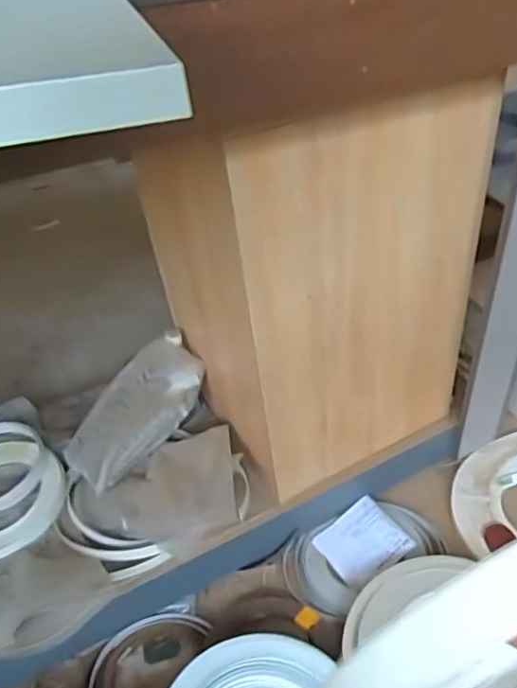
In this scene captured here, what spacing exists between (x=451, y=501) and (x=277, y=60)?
0.845 metres

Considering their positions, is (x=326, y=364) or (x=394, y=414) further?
(x=394, y=414)

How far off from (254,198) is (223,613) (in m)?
0.698

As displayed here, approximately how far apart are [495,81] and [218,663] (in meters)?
0.873

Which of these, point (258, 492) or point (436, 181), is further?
point (258, 492)

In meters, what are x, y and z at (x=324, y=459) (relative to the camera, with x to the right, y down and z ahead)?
(0.116, 0.205, 0.990)

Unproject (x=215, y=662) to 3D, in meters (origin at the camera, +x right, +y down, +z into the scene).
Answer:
(-0.065, 0.470, 0.805)

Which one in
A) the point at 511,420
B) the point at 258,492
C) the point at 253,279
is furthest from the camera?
the point at 511,420

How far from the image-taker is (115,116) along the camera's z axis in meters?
0.238

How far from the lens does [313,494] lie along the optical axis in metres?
1.031

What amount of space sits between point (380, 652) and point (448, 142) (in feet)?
2.455

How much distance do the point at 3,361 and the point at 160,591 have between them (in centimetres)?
85.0

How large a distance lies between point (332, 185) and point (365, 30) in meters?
0.173

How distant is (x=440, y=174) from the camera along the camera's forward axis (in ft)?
2.713

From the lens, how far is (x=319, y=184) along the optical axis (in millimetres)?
711

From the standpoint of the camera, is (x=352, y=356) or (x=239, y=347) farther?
(x=239, y=347)

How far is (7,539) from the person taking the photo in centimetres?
96.8

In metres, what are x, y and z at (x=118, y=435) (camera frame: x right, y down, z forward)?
(-0.242, 0.170, 1.057)

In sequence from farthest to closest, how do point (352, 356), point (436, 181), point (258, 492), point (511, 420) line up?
point (511, 420) → point (258, 492) → point (352, 356) → point (436, 181)

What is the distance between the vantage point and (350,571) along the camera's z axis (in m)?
1.005

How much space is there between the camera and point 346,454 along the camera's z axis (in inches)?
40.12

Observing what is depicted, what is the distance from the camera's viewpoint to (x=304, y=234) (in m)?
0.722

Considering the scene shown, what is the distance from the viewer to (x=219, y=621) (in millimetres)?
954
